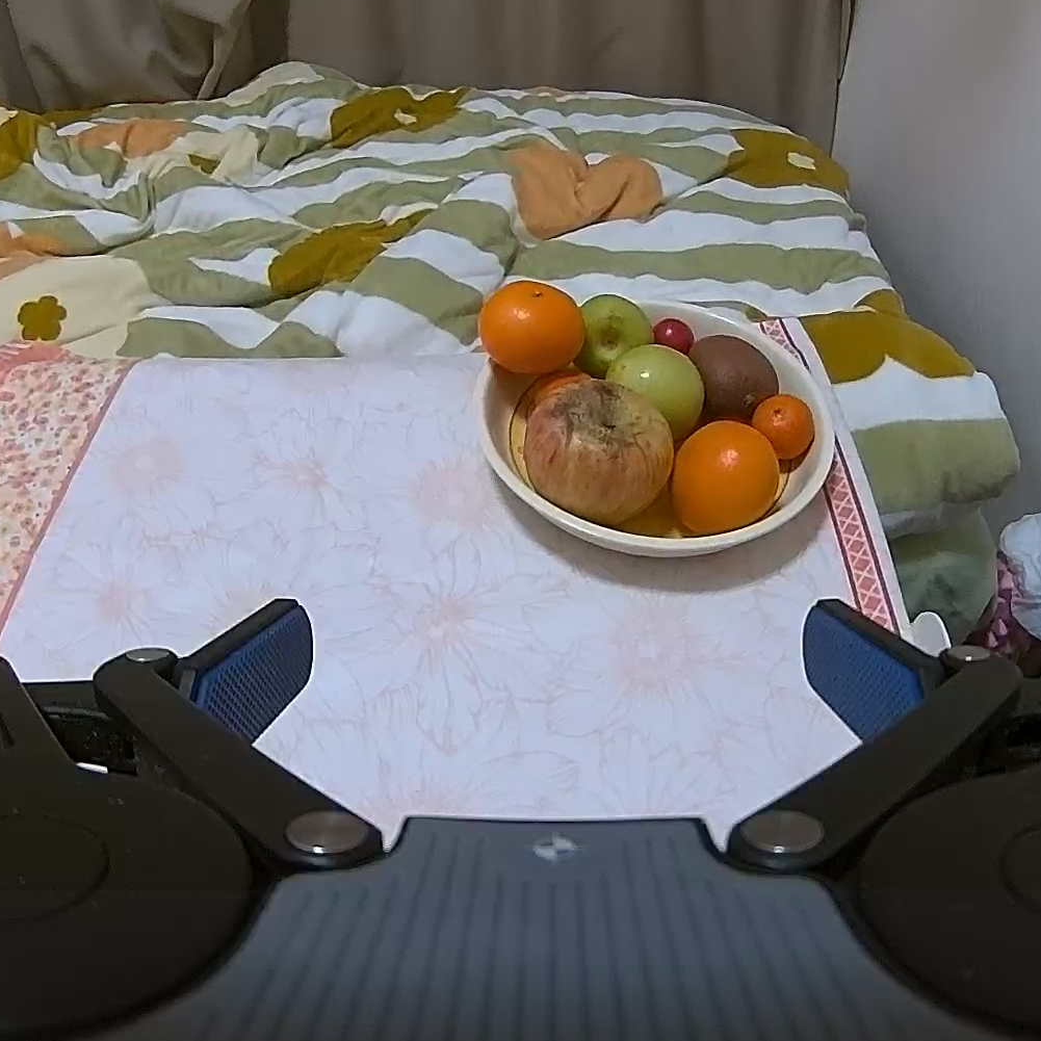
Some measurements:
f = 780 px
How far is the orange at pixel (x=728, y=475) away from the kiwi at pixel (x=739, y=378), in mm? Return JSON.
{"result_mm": 87}
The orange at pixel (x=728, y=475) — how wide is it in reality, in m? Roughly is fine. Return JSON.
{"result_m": 0.05}
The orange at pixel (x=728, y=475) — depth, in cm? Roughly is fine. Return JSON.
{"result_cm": 36}
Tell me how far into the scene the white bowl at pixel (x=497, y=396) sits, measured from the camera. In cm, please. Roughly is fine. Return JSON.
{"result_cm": 44}
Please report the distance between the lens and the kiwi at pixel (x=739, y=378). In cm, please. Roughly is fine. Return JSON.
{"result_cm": 43}
